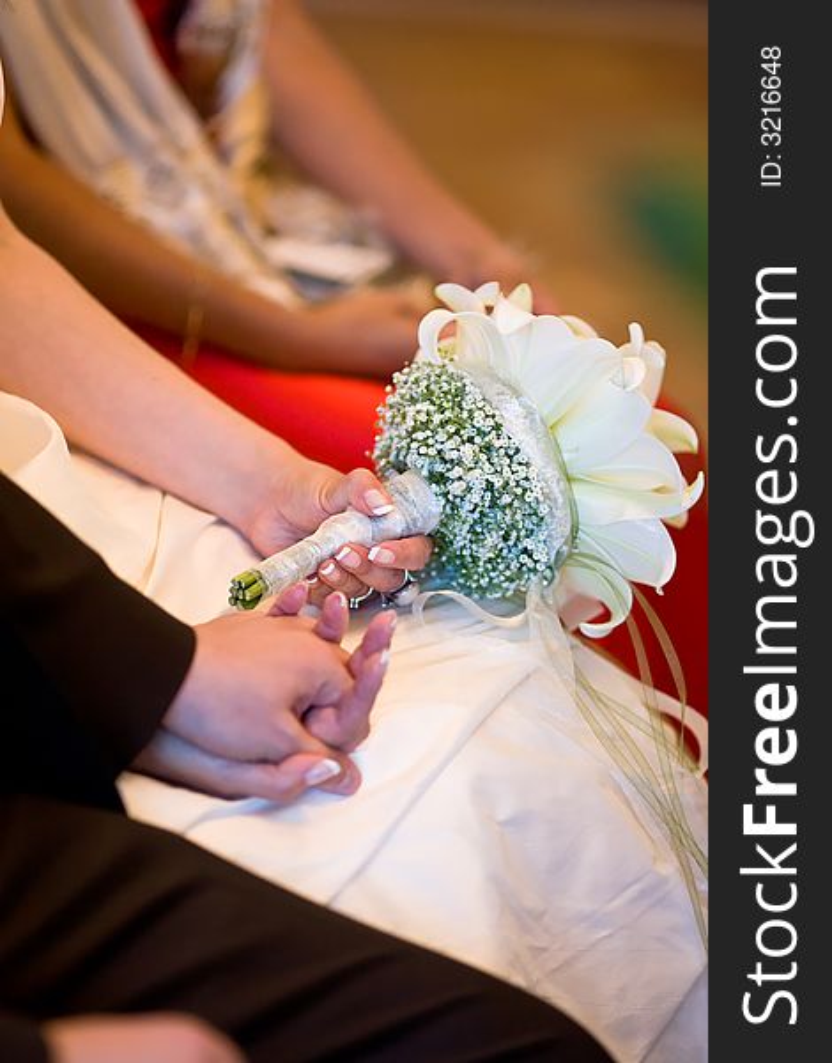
Q: The bouquet near <533, 502> — how long is it (metres)? Tell me briefly.
A: It comes to about 0.46m.
Q: how long the bouquet handle wrap in real life
(in metres) Tell me briefly.
A: My estimate is 0.15m.
